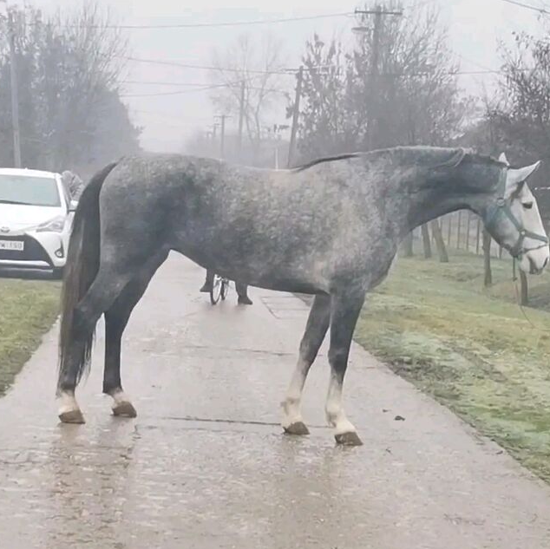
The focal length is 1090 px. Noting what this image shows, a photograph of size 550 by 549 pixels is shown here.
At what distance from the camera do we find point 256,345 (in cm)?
1051

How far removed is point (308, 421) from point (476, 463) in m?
1.29

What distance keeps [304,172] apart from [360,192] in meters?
0.40

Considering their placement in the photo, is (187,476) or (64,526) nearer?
(64,526)

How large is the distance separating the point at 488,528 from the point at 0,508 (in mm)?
2268

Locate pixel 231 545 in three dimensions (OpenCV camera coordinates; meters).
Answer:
(-0.19, 1.16, 4.65)

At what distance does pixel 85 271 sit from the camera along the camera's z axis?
22.9 feet

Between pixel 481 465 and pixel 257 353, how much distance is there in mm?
3944

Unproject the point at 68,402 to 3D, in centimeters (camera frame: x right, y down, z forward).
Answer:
(-128, 79, 670)

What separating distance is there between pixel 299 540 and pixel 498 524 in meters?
1.07

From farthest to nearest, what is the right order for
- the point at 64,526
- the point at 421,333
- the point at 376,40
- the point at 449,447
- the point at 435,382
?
the point at 376,40 → the point at 421,333 → the point at 435,382 → the point at 449,447 → the point at 64,526

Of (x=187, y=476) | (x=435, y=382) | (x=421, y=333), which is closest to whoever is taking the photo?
(x=187, y=476)

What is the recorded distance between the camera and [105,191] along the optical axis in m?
6.79

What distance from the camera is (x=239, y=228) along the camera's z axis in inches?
264

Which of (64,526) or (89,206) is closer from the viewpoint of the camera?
(64,526)

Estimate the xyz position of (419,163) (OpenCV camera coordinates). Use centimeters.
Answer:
(91, -70, 684)

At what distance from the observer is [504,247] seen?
6.93 metres

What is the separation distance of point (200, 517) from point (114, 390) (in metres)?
2.23

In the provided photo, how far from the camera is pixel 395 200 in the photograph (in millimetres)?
6767

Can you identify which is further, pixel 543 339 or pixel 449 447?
pixel 543 339

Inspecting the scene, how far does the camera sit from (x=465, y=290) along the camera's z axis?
2661 centimetres

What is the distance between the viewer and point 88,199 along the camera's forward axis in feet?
23.0

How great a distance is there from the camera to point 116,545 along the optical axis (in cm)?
453
